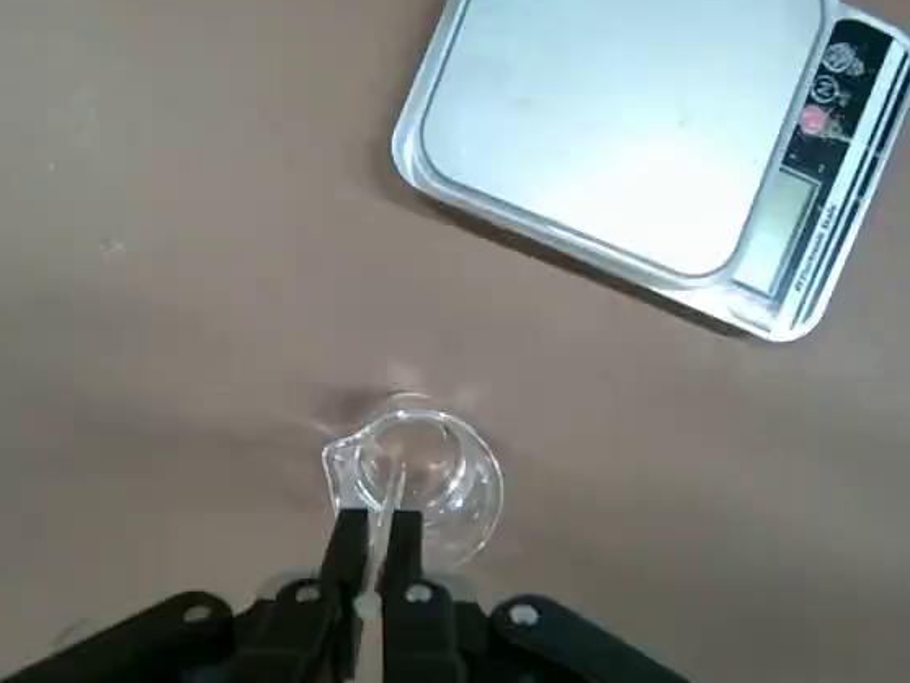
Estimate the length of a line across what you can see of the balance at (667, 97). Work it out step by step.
True span ≈ 20.2 cm
Edges: (447, 5), (874, 185)
Span in the image = √((874 - 447)² + (185 - 5)²) = 463 px
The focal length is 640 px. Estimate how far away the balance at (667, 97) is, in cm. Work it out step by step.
Distance = focal length · true span / span in the image = 640 · 20.2 / 463 = 27.9 cm
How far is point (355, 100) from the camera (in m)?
0.281
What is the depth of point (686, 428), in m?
0.296
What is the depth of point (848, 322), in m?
0.298
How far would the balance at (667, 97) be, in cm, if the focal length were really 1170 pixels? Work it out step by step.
Distance = focal length · true span / span in the image = 1170 · 20.2 / 463 = 51.0 cm
